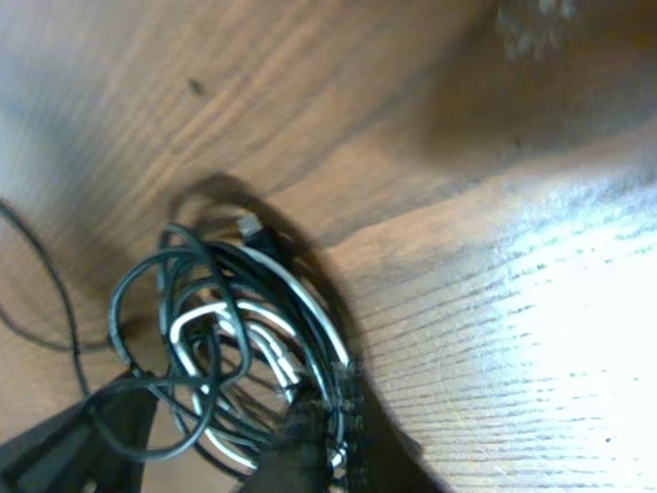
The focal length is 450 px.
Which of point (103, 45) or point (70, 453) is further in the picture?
point (70, 453)

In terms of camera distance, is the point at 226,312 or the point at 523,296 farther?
the point at 226,312

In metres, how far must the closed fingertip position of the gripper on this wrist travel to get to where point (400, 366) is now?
0.08

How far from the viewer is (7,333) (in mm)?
464

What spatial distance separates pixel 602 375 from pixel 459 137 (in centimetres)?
7.8

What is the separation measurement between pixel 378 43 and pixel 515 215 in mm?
59

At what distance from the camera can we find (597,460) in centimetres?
13.7

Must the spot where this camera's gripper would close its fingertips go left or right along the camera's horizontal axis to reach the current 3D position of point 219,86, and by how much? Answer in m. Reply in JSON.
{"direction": "left", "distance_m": 0.037}

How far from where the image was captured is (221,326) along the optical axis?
20.3 centimetres

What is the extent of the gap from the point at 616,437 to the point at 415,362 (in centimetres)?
6.3

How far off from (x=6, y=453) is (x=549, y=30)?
0.934ft

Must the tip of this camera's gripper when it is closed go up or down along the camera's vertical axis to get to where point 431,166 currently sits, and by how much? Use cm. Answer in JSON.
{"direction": "up", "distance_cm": 5.7}

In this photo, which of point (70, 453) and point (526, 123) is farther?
point (70, 453)

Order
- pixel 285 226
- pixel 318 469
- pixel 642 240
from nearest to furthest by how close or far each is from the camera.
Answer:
1. pixel 318 469
2. pixel 642 240
3. pixel 285 226

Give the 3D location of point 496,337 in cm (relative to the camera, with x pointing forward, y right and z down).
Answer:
(13.8, 5.2, 2.8)

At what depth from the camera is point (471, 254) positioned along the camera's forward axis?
0.428 feet

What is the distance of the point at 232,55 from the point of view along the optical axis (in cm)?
14.7

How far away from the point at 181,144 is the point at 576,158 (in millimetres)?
142

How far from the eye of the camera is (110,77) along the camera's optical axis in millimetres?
187

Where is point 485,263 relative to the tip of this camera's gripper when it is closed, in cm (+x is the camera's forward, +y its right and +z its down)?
(3.5, 4.7, -2.9)

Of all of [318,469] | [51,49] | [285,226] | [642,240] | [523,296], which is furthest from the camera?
[51,49]

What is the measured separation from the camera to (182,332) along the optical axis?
0.21m

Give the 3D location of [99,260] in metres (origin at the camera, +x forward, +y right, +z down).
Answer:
(0.268, -0.140, 0.009)

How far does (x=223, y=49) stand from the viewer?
0.486 ft

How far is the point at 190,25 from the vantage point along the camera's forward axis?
0.15 metres

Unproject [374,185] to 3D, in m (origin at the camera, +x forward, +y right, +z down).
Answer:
(0.139, 0.014, -0.019)

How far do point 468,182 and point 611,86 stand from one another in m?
0.04
